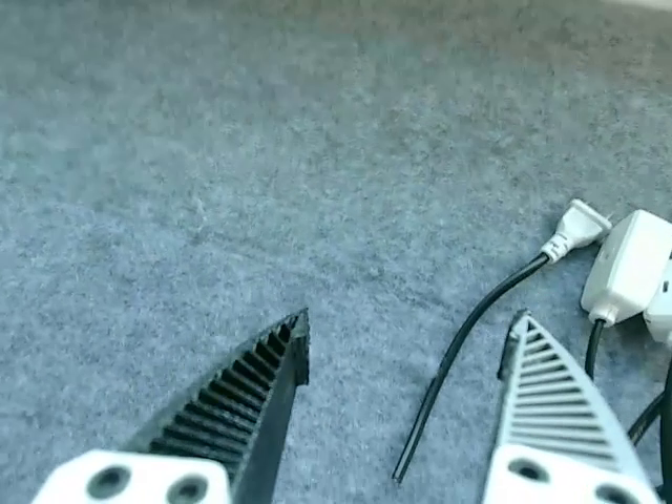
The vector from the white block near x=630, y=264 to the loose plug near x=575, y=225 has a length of 3.5 cm.
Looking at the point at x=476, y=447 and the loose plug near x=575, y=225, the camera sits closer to the point at x=476, y=447.
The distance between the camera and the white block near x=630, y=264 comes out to 21.0 cm.
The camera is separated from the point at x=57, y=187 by 25.6 cm.
